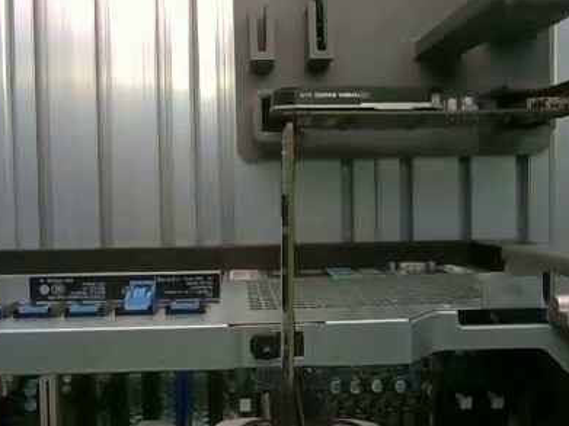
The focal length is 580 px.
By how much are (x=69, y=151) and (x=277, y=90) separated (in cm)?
15.2

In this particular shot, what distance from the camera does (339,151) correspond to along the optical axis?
0.38 metres

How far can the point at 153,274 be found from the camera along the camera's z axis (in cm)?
35.7

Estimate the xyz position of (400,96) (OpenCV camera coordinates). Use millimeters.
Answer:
(61, -61, 302)

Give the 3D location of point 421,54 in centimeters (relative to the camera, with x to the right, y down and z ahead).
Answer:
(8.7, -10.1, 36.9)

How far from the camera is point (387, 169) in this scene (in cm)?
38.6

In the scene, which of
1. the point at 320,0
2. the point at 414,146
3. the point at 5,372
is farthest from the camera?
the point at 414,146

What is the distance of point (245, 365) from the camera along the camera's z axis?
0.21 meters

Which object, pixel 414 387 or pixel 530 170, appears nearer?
pixel 414 387

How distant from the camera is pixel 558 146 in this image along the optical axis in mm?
397

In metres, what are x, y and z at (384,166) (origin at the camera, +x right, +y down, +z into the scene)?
(0.067, -0.031, 0.386)

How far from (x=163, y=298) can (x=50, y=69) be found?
0.17m

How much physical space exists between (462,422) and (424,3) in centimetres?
27.1

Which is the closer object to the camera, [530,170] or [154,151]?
[154,151]

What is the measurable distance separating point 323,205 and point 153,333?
0.640 ft

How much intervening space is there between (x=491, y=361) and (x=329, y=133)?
0.18 metres

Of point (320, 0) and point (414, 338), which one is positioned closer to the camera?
point (414, 338)

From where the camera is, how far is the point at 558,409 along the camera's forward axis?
32.3cm

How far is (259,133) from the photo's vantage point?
1.096 feet

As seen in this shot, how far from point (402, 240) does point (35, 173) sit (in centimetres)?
24.5

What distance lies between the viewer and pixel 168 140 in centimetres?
37.1

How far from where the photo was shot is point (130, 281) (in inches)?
13.97

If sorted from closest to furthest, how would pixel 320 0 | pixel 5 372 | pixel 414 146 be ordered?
pixel 5 372
pixel 320 0
pixel 414 146
